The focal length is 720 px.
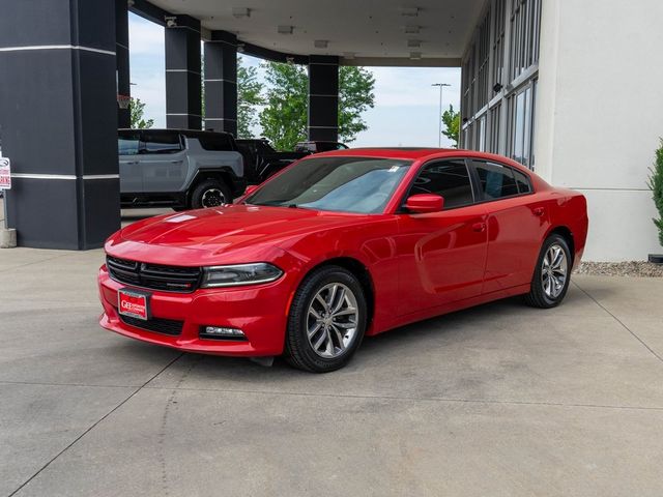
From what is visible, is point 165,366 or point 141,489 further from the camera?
point 165,366

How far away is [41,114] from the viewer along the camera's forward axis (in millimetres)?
10625

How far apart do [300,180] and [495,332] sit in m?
2.10

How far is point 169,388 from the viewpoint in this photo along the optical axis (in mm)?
4578

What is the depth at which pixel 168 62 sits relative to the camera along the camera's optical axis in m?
27.7

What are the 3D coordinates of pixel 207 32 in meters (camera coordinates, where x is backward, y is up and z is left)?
(-32.19, 9.62, 5.51)

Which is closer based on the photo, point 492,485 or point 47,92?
point 492,485

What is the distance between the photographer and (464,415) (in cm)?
416

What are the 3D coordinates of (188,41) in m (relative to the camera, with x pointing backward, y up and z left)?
(-28.02, 8.01, 5.56)

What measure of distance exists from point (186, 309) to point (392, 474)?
1.78m

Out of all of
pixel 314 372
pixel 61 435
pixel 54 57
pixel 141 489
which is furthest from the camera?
pixel 54 57

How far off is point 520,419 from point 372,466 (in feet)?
3.52

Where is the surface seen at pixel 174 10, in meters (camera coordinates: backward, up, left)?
(-27.42, 9.02, 5.96)

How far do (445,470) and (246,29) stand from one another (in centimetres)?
3114

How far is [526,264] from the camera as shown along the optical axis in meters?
6.62

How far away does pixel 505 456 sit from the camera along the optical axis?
11.8ft

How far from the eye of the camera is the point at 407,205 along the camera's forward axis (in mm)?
5426

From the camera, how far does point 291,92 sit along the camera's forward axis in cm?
7756

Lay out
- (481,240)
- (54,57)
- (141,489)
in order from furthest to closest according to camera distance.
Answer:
1. (54,57)
2. (481,240)
3. (141,489)

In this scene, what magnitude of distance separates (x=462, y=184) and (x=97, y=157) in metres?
6.68

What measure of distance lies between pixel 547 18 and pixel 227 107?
24.1 m

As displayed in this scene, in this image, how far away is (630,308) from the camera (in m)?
7.18

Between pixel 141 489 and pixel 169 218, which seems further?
pixel 169 218
